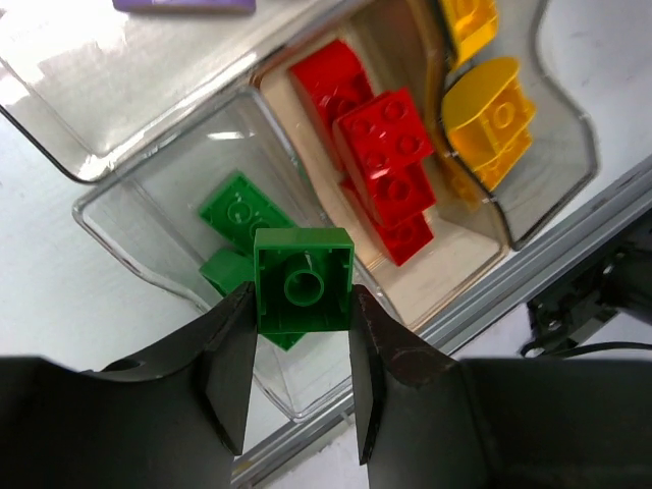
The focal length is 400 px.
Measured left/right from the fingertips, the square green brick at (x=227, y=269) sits 4.2 centimeters to the left.
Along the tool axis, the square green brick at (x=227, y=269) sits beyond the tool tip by 4.2 centimeters.
